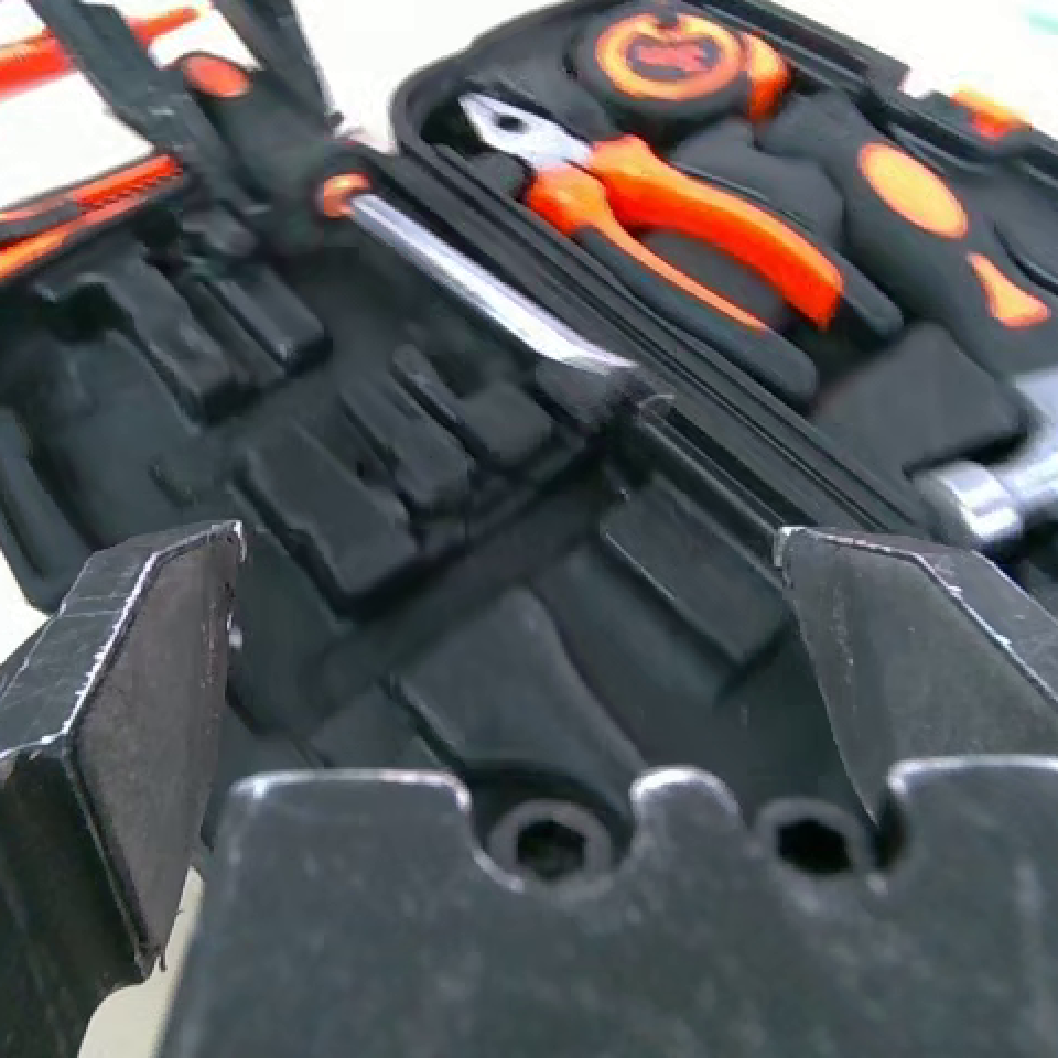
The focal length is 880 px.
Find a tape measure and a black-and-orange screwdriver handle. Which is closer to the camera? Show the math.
Tape measure: at (657, 65), depth ≈ 27.8 cm
Black-and-orange screwdriver handle: at (937, 254), depth ≈ 22.2 cm
Comparison: 22.2 < 27.8
Closer: black-and-orange screwdriver handle
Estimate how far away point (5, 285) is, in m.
0.238
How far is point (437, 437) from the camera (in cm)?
20.9
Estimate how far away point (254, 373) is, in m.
0.236
